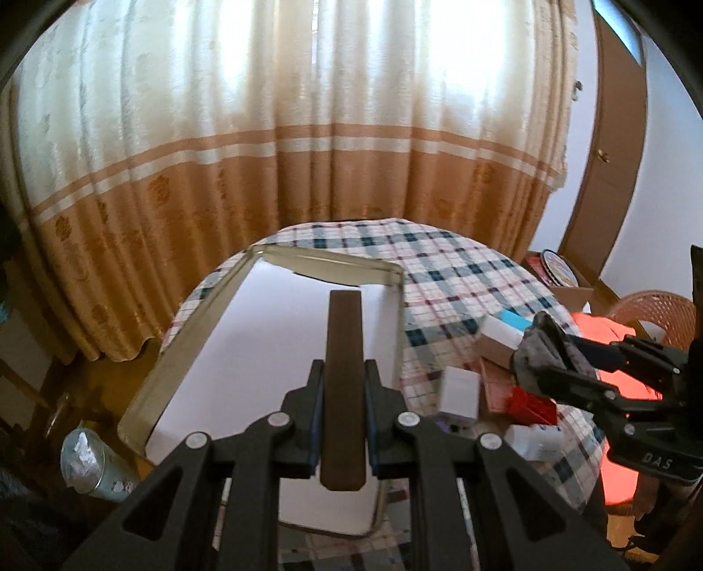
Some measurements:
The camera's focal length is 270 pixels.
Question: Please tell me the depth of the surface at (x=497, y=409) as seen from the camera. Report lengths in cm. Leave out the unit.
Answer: 21.0

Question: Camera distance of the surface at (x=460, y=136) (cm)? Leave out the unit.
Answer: 61.1

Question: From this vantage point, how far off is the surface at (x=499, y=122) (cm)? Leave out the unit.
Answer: 59.8

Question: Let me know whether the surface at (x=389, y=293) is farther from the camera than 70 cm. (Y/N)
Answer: N

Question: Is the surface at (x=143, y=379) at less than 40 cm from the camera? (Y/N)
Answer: N

